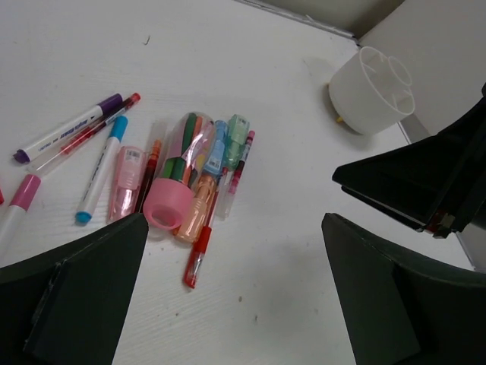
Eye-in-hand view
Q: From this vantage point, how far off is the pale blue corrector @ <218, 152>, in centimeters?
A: Roughly 36.4cm from the viewpoint.
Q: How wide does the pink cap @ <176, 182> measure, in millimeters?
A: Around 41mm across.
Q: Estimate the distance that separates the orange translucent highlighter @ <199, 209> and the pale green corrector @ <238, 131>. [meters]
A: About 0.130m apart.
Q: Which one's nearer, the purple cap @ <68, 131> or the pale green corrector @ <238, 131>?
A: The purple cap.
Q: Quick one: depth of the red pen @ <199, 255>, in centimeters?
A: Roughly 30.3cm.
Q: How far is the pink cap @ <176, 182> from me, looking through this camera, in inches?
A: Roughly 11.1in from the viewpoint.
